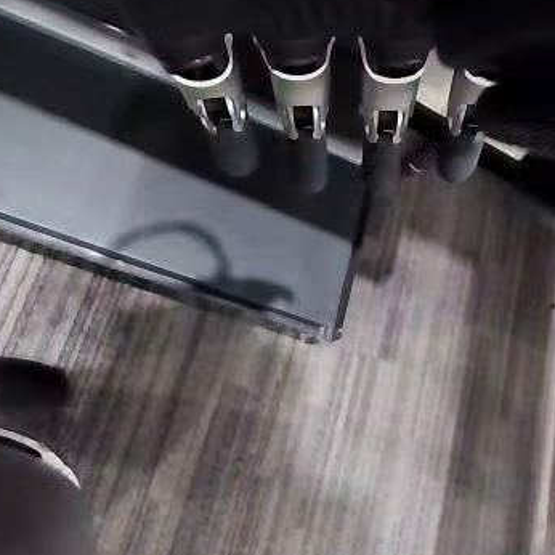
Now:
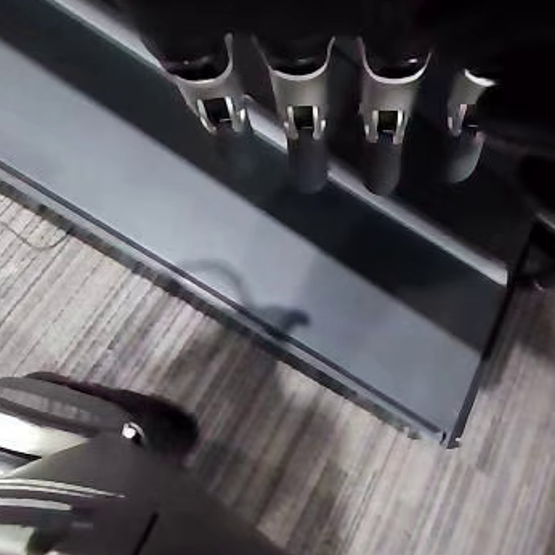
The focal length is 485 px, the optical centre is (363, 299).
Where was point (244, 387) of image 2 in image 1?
[112, 326]
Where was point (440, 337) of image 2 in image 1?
[305, 232]
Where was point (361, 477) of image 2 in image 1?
[263, 390]
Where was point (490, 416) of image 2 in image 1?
[385, 306]
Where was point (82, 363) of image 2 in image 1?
out of view
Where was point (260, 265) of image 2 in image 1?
[77, 184]
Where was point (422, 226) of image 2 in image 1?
[265, 115]
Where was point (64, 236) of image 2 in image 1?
out of view
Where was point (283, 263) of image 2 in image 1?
[105, 178]
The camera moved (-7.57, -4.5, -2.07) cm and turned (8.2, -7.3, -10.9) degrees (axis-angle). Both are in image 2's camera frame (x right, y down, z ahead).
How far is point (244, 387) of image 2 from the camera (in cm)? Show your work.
Match in image 1: (112, 326)
Lens distortion: small
Corrected for the turn = (112, 326) rotated by (-8.2, 7.3, 10.9) degrees = (176, 352)
Parallax in x = 176 - 244 = -68 px
Pixels from centre = 176 - 363 = -187 px
Depth = (focal length · move right - pixels from centre · move ahead) / parallax = (485 · (-7.57) - (-187) · (-2.07)) / (-68) = (-3671.45 - 387.09) / (-68) = -4058.54 / (-68) = 59.7 cm
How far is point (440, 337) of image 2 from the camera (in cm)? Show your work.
Match in image 1: (305, 232)
Lens distortion: small
Corrected for the turn = (305, 232) rotated by (-8.2, 7.3, 10.9) degrees = (374, 298)
Parallax in x = 374 - 440 = -66 px
Pixels from centre = 374 - 363 = 11 px
Depth = (focal length · move right - pixels from centre · move ahead) / parallax = (485 · (-7.57) - 11 · (-2.07)) / (-66) = (-3671.45 - (-22.77)) / (-66) = -3648.68 / (-66) = 55.3 cm
